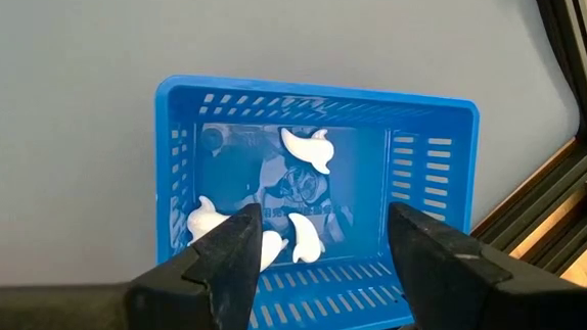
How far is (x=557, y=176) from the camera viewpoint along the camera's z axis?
260 mm

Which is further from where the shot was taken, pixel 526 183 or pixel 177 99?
pixel 526 183

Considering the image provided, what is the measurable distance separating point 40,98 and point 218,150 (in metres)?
0.085

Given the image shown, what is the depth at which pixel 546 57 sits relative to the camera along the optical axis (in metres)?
0.261

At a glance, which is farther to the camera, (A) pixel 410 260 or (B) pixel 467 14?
(B) pixel 467 14

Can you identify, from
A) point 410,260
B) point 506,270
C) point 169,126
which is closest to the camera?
point 506,270

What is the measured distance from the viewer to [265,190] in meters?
0.193

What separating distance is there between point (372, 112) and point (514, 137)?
0.156m

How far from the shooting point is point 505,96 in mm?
250

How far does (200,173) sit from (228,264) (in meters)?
0.119

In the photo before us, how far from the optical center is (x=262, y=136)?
190 millimetres

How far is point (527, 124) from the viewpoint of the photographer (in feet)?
0.853

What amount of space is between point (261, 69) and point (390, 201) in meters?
0.117

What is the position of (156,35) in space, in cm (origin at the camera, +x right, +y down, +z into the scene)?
(-6.9, -6.6, 16.8)

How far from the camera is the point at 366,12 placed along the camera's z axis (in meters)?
0.206

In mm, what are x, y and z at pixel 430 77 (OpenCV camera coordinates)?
(93, -60, 226)

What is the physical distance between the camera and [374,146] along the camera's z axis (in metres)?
0.215

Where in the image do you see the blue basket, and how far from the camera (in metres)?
(315, 106), 0.158 metres
